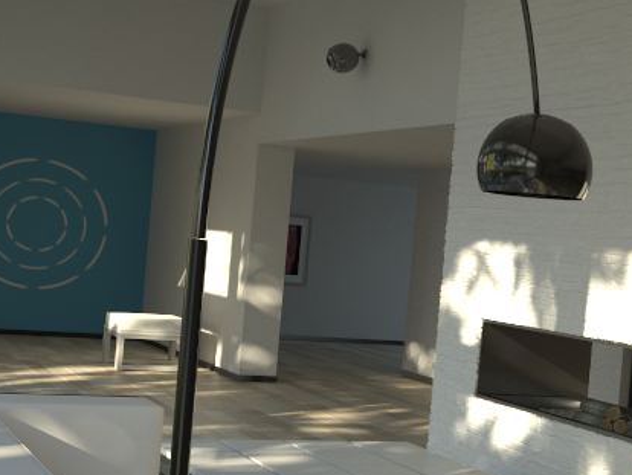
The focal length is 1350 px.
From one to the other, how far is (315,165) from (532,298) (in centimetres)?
749

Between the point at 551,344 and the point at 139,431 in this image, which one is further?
the point at 551,344

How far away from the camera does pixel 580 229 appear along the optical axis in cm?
610

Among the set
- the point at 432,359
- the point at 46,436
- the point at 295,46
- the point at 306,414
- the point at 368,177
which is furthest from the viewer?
the point at 368,177

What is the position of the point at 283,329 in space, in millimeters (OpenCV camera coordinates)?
(-377, 1084, 16131)

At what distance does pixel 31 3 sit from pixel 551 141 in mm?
8048

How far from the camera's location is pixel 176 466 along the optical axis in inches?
70.5

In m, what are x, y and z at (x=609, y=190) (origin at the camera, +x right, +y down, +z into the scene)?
(1.30, -0.21, 5.90)

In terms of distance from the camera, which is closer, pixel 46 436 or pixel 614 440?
pixel 46 436

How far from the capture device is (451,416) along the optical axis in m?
7.17

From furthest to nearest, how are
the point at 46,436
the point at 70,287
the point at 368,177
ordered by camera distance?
the point at 368,177, the point at 70,287, the point at 46,436

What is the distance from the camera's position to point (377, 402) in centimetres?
1045

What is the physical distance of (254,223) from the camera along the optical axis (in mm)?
11216

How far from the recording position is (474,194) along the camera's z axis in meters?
7.14

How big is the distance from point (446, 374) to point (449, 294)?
1.44ft

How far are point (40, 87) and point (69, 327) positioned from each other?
3.95m

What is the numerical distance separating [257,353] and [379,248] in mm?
5476

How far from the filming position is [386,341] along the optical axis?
16584 millimetres

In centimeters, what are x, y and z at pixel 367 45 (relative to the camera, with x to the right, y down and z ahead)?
(35, -129, 916)

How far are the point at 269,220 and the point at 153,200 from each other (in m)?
3.35

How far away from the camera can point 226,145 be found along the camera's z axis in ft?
39.5

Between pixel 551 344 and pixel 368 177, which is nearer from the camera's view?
pixel 551 344

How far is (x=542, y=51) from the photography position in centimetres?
658
